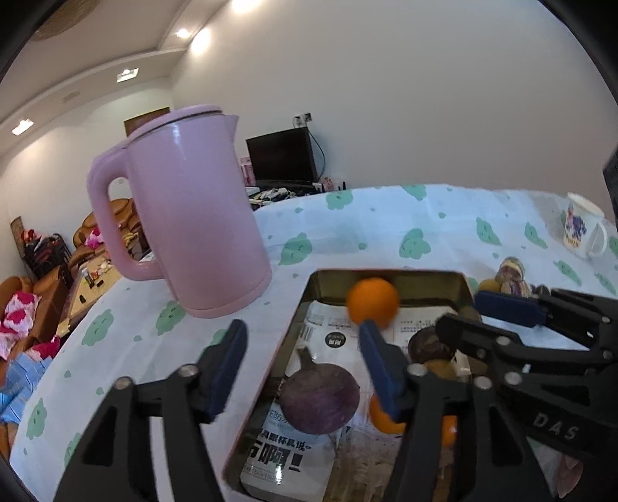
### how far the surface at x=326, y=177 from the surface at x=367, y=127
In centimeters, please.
50.0

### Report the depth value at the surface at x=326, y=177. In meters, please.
1.672

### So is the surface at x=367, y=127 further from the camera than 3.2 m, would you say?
no

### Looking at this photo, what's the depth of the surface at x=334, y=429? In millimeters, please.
115

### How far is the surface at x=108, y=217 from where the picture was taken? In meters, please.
0.192

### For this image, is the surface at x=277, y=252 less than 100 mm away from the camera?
no

